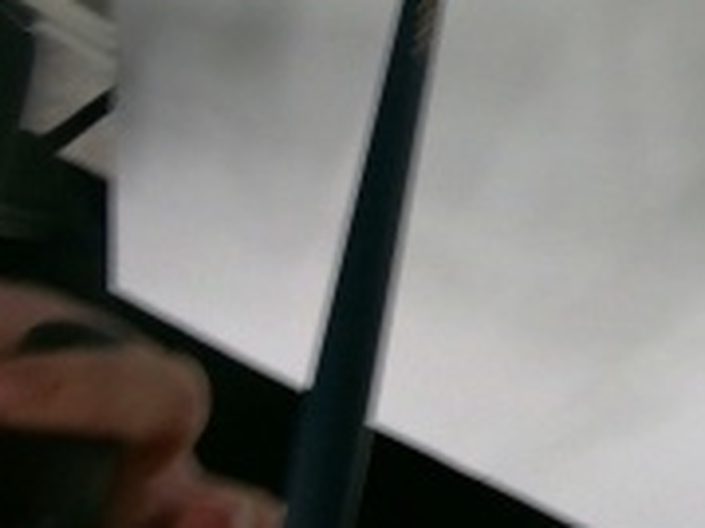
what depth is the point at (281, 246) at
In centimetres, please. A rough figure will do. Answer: 43
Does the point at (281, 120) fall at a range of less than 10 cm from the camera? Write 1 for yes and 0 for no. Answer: 0
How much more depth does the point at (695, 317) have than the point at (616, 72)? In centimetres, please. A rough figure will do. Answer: 7
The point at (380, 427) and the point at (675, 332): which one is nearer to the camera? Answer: point at (675, 332)
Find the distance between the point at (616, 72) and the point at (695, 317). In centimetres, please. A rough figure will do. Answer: 12
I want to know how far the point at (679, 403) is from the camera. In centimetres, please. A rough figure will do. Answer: 38
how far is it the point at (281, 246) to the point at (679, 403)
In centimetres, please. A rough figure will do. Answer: 20
